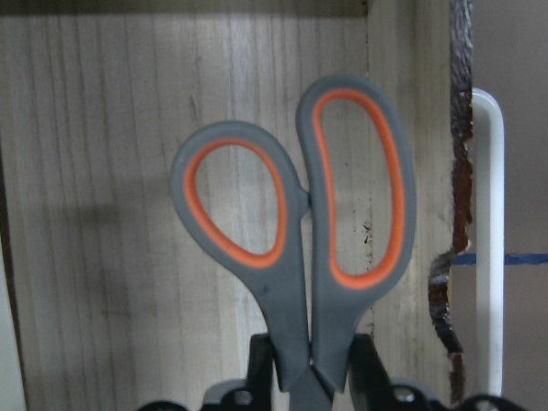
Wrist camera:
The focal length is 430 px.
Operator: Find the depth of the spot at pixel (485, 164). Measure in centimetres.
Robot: 19.9
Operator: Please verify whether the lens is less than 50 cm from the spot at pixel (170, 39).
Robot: yes
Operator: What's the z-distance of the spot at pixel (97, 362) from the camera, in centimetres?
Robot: 23.0
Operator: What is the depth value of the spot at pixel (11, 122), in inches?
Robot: 8.4
